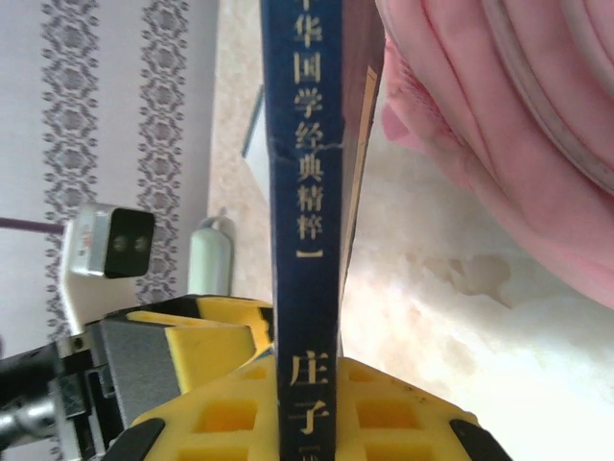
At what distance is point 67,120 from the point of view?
0.57m

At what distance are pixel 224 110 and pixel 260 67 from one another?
12.9 centimetres

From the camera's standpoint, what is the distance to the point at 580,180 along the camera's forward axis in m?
0.13

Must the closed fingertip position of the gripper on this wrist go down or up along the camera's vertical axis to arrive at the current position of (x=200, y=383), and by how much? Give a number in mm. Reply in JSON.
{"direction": "down", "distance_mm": 29}

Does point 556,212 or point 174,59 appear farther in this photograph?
point 174,59

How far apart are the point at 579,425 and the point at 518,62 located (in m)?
0.17

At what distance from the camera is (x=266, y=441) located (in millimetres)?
57

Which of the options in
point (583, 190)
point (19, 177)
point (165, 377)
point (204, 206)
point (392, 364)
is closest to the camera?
point (583, 190)

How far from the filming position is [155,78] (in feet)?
2.04

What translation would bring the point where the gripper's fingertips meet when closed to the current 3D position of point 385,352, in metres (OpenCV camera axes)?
(0.058, 0.054, 0.192)

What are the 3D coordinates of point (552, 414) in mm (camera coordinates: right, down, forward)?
(122, 89, 185)

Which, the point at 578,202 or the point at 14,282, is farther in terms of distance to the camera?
the point at 14,282

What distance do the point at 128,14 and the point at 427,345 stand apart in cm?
64.5

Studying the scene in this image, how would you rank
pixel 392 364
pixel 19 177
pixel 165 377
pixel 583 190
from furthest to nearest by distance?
pixel 19 177, pixel 392 364, pixel 165 377, pixel 583 190

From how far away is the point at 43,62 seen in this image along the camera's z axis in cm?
54.3

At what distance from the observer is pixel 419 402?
0.07 metres

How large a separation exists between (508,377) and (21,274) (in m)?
0.67

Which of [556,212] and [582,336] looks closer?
[556,212]

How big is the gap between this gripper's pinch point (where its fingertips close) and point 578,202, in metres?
0.11

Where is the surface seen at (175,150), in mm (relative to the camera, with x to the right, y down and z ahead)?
(-231, -147, 659)

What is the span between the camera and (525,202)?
14.6cm

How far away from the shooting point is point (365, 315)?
0.30 metres

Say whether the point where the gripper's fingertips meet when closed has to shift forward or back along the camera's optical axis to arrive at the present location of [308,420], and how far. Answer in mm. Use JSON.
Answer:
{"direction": "back", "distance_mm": 38}

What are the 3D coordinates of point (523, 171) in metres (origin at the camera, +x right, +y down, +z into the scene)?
(0.084, -0.024, 0.145)

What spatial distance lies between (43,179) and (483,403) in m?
0.64

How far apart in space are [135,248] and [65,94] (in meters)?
0.47

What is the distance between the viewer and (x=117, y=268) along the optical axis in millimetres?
219
